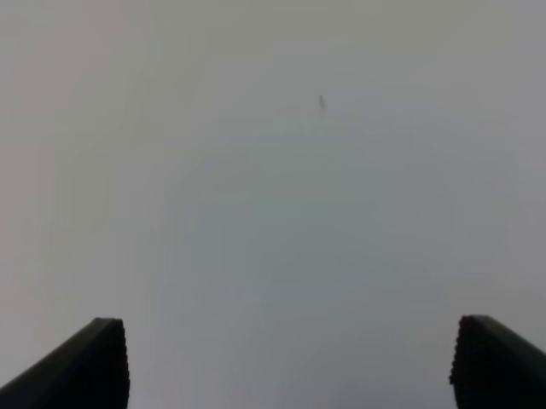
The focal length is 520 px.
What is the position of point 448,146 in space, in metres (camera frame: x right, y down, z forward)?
(0.113, -0.036, 0.338)

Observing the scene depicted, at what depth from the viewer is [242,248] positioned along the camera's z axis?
0.333 meters

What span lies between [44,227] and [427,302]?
9.91 inches

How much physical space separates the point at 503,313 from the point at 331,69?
0.192m

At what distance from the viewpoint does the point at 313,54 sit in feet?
1.201

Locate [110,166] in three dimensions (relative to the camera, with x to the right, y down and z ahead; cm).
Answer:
(-11.2, -2.4, 35.8)

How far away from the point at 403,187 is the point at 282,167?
0.079 metres

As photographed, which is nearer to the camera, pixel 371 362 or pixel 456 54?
pixel 371 362

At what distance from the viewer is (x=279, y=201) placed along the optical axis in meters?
0.339

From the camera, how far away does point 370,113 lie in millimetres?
349

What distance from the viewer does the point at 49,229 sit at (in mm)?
349

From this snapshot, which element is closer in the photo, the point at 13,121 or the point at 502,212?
the point at 502,212

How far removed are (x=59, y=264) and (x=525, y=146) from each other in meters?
0.310

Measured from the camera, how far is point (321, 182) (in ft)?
1.114

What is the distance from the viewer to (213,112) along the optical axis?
36.1cm

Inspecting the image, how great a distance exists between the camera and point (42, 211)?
1.159ft

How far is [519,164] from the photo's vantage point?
1.085ft

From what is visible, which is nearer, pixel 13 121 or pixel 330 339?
pixel 330 339

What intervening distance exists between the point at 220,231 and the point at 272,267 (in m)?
0.042

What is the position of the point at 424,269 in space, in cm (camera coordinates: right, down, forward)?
(9.2, 4.1, 31.8)

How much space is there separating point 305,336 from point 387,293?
0.056 m
